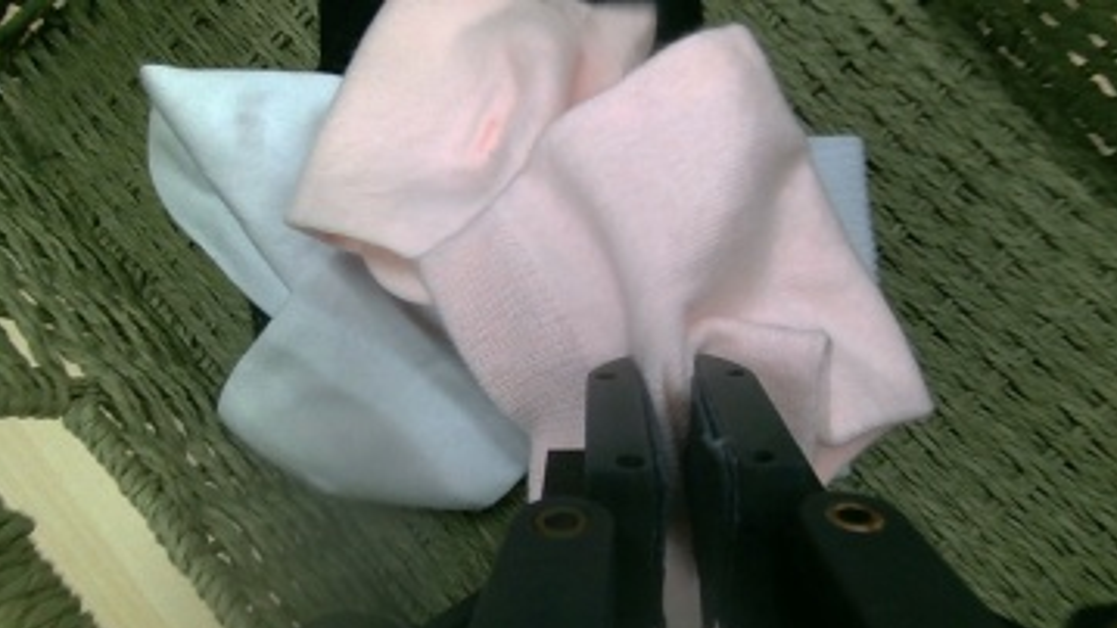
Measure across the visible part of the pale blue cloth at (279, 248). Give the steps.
Physical span ≈ 13.4 cm
Endpoints: (187, 72), (413, 504)
Span in the image = √((413 − 187)² + (504 − 72)²) = 488 px
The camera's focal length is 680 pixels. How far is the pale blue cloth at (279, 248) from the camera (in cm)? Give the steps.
Distance = focal length × physical span / span in the image = 680 × 13.4 / 488 = 18.7 cm
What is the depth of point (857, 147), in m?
0.192
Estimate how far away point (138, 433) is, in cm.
15.9
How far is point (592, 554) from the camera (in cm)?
6.5
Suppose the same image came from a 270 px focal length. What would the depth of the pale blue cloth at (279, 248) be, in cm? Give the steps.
Distance = focal length × physical span / span in the image = 270 × 13.4 / 488 = 7.4 cm
